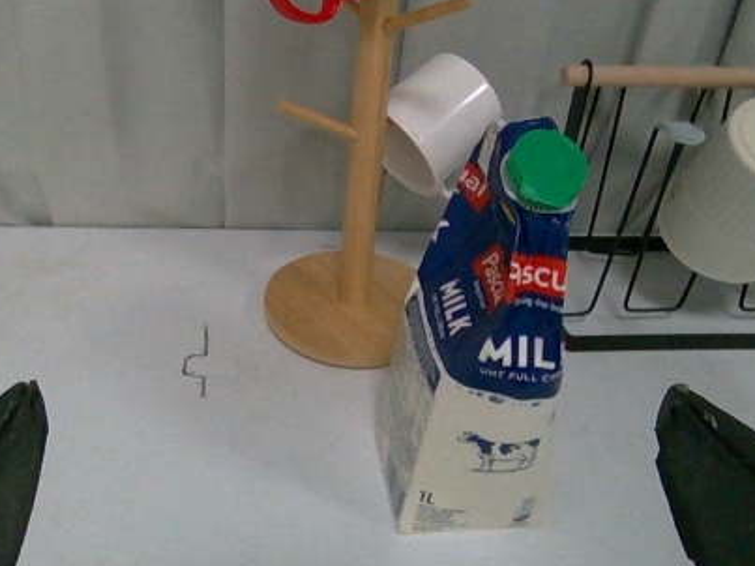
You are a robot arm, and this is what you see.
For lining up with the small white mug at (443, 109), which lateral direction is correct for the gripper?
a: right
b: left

a

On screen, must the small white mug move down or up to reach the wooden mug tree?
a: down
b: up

a

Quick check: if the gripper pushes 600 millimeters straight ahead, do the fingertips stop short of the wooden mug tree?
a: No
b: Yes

a

